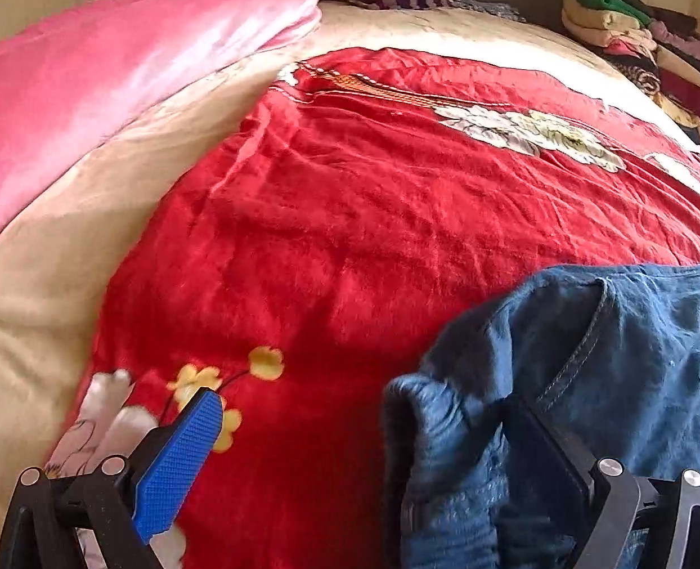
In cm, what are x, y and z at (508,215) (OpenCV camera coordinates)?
(9.0, -4.0, 18.1)

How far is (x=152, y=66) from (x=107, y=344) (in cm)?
36.8

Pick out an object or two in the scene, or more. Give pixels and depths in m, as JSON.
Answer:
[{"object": "pants", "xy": [647, 377], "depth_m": 0.103}]

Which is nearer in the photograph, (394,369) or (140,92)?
(394,369)

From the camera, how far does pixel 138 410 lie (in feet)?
0.394

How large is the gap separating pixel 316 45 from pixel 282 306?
1.890ft

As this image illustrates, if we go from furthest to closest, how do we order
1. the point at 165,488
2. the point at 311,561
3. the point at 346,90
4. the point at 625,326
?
the point at 346,90
the point at 625,326
the point at 311,561
the point at 165,488

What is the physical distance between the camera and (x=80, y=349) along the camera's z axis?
0.148 m

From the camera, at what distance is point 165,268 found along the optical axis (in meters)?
0.150

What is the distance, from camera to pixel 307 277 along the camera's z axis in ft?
0.505

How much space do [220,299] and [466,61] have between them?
1.568 ft

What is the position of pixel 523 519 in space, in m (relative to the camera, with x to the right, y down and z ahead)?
(0.058, 0.079, 0.086)

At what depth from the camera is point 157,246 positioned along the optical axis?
15.7 centimetres

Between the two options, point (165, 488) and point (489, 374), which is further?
point (489, 374)

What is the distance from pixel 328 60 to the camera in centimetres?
37.6

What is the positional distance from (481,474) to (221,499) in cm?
9.0

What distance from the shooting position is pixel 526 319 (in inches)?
5.13

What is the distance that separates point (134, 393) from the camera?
126 millimetres
